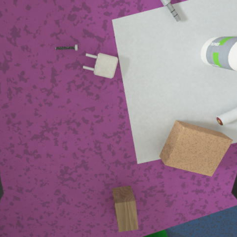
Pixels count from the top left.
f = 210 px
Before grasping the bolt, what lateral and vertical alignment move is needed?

To face the bolt head-on, the hand should translate 46 millimeters to the left and 34 millimeters up.

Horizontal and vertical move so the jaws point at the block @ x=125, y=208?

To line the gripper up with the block @ x=125, y=208, it should move 53 millimeters to the right and 244 millimeters down.

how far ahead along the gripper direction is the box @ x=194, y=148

Along where the gripper points, the separation between its tips and the box @ x=194, y=148 is 241 millimeters.

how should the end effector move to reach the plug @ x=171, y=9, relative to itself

Relative to the jaws and in their own frame, the plug @ x=171, y=9 is 104 millimeters to the right, 86 millimeters up and 267 millimeters forward.

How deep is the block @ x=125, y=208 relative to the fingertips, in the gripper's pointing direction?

The fingertips would draw even with the block @ x=125, y=208 after a forward move of 225 millimeters.

